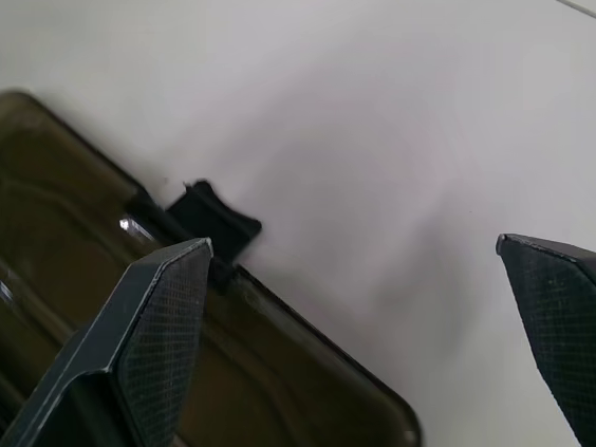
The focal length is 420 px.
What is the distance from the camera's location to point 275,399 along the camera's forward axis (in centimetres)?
13.0

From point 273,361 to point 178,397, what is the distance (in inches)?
2.44

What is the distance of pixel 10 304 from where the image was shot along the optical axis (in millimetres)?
152

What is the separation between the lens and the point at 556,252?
0.264ft

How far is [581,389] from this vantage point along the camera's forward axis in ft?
0.235

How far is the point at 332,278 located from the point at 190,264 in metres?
0.070

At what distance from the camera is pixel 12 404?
140 mm

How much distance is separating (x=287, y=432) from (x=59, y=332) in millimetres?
89

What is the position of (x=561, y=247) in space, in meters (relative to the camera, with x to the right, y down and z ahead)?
(0.053, 0.005, 0.083)

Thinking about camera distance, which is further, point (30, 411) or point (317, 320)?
point (317, 320)

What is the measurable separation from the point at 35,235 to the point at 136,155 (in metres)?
0.050

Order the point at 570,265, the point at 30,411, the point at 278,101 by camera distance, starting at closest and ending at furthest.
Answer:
the point at 30,411
the point at 570,265
the point at 278,101

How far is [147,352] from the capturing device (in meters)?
0.065

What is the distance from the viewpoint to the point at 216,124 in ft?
0.588

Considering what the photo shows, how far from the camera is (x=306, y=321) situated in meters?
0.142

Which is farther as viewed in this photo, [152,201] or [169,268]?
[152,201]

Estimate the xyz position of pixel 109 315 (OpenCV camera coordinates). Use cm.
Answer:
(-3.0, 1.5, 6.6)

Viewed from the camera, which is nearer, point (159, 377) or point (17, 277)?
point (159, 377)

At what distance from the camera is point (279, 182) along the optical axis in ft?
0.549

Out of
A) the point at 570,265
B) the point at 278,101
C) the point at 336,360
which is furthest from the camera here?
the point at 278,101

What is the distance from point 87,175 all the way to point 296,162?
3.37 inches

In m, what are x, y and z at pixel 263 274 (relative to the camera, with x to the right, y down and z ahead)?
(-0.012, 0.018, 0.150)
